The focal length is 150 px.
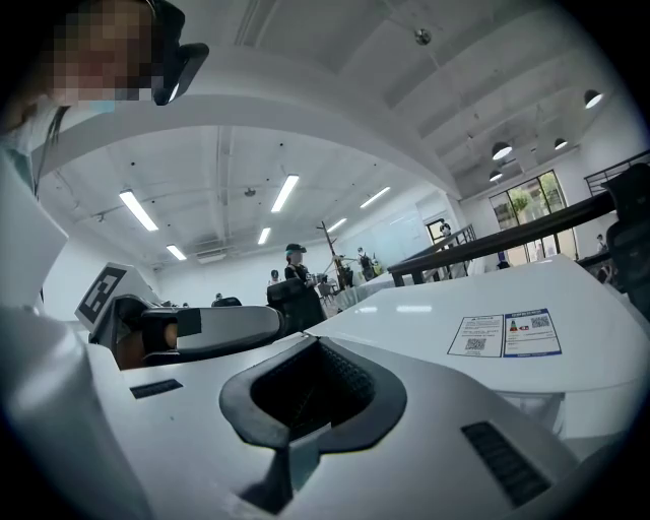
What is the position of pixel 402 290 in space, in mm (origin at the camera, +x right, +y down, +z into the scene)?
(187, 70, 339)

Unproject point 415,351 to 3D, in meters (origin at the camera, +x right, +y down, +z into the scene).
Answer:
(0.086, 0.084, 0.118)

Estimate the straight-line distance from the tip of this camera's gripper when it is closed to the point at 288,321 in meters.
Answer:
1.285

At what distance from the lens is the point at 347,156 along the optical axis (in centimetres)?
306.9

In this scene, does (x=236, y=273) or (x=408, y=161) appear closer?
(x=408, y=161)

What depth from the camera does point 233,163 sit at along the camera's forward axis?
7.497ft

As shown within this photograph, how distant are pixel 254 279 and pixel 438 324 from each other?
5.126 m

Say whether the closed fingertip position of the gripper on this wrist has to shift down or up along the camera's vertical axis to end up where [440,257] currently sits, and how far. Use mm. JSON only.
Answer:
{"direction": "up", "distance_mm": 75}

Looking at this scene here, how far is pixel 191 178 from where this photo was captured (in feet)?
6.772

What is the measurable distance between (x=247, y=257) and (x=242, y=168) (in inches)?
116.52

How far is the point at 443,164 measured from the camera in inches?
125.29

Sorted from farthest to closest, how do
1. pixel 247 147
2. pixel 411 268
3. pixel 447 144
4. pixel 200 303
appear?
1. pixel 200 303
2. pixel 447 144
3. pixel 247 147
4. pixel 411 268

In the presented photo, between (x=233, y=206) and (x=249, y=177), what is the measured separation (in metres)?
0.982

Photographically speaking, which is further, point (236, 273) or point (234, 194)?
point (236, 273)

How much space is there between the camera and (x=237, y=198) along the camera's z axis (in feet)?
10.353

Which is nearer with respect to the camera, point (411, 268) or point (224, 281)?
point (411, 268)

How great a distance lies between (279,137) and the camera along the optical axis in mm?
2177

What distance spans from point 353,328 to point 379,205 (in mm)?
5240

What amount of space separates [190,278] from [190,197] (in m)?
2.733

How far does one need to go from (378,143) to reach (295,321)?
1928 mm

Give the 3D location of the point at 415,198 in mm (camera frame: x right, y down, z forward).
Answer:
(2762, -1894, 4022)

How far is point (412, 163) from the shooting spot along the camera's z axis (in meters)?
1.782

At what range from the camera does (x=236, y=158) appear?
2.236m

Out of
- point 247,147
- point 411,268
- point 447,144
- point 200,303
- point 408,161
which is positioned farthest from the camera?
point 200,303

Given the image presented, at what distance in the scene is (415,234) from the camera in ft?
13.354

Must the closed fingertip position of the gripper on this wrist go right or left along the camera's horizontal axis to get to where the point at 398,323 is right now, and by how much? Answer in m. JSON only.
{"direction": "right", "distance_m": 0.110}

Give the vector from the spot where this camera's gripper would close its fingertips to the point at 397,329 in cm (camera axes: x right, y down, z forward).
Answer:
(10.2, 3.4, 7.0)
